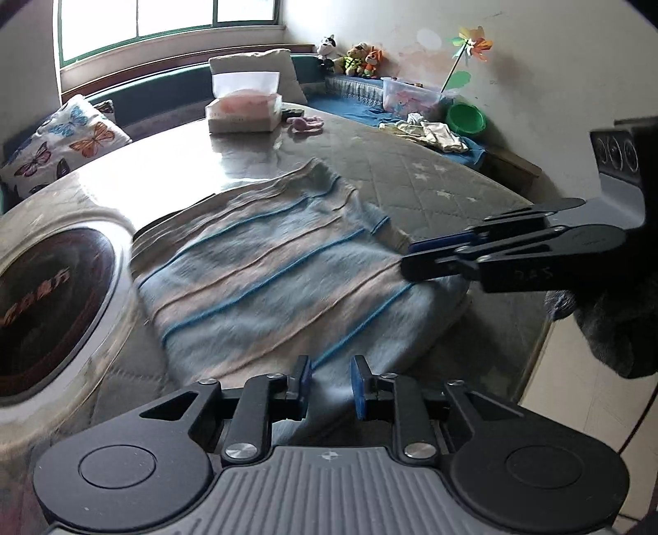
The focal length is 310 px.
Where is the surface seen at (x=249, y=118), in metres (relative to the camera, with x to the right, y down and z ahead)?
(-0.142, -0.292, 0.456)

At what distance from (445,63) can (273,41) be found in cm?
175.5

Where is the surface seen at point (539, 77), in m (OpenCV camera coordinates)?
(1.153, -1.169, 1.102)

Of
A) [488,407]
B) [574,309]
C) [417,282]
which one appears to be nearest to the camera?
[488,407]

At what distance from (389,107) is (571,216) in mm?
1951

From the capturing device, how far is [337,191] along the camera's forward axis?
0.897 feet

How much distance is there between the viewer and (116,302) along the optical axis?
0.206 m

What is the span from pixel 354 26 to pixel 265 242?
2521 millimetres

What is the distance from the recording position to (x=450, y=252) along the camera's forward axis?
0.601ft

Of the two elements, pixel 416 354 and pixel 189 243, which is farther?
pixel 189 243

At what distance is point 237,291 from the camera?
0.193 m

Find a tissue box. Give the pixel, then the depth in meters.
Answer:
(245, 111), 0.450 meters

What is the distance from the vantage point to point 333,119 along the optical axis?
1.832 feet

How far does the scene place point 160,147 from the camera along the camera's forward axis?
437 mm

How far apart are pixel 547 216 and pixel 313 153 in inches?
13.48

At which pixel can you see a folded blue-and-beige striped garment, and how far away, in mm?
(271, 263), 213 mm

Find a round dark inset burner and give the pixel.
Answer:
[45, 296]

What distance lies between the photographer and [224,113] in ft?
1.471

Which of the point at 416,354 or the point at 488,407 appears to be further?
the point at 416,354

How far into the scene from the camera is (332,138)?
471mm
